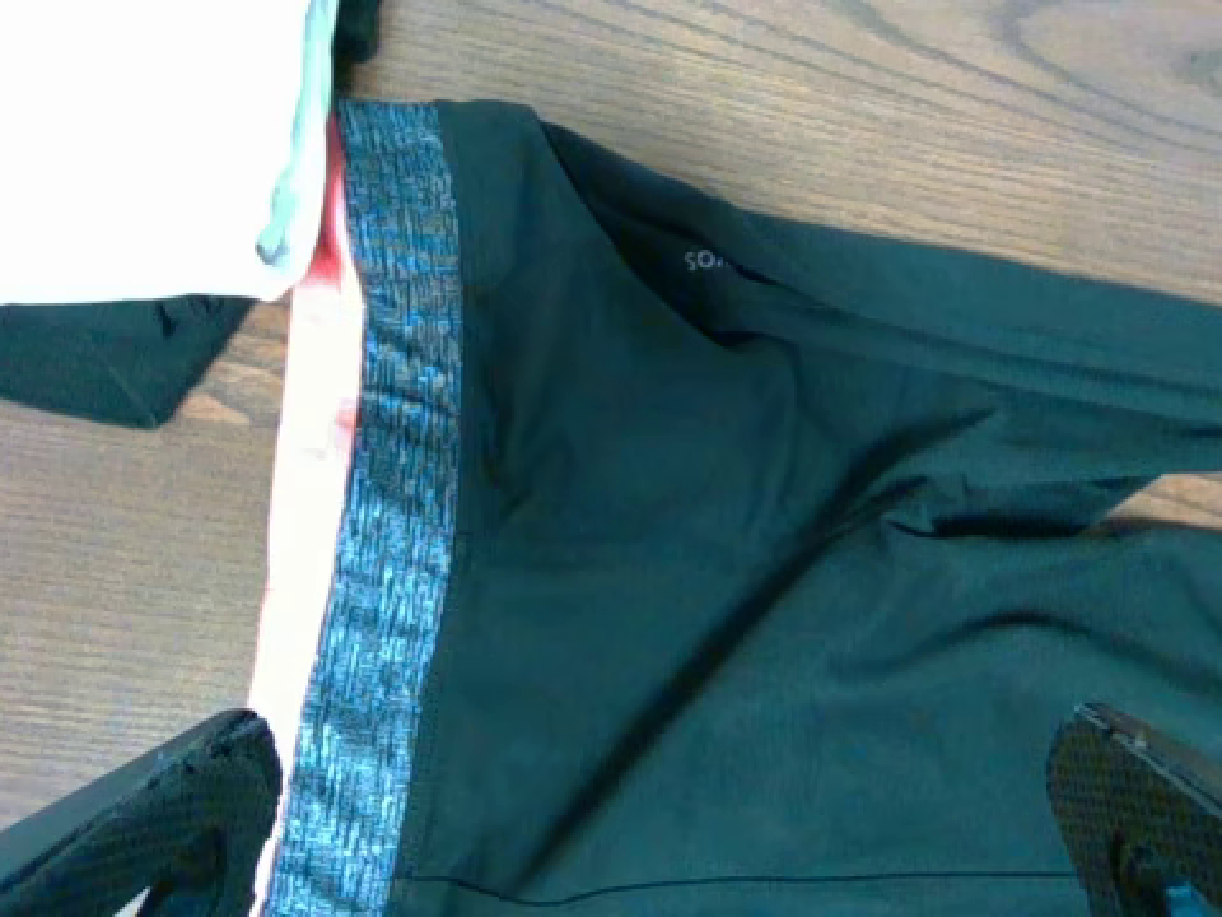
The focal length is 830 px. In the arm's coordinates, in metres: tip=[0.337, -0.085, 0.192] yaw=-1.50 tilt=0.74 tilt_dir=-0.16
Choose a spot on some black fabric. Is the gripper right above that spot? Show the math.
Black fabric: at (105, 360)
Going straight down, the gripper lands at: (544, 705)
Gap right in the image ≈ -0.152 m
Gap up in the image ≈ 0.111 m
Image right, in the arm's axes = (cos(yaw), sin(yaw)) = (cos(-1.50), sin(-1.50)) = (0.071, -0.997)
Image up, in the arm's axes = (-sin(yaw), cos(yaw)) = (0.997, 0.071)
Move = gap right × image right + gap up × image up = -0.152 × (0.071, -0.997) + 0.111 × (0.997, 0.071) = (0.100, 0.159) m
New position = tip + move = (0.337, -0.085) + (0.100, 0.159) = (0.437, 0.074) m
Length of the move = √(0.100² + 0.159²) = 0.188 m
Lined up (within 0.02 m)? 0.188 ≥ 0.02, so no
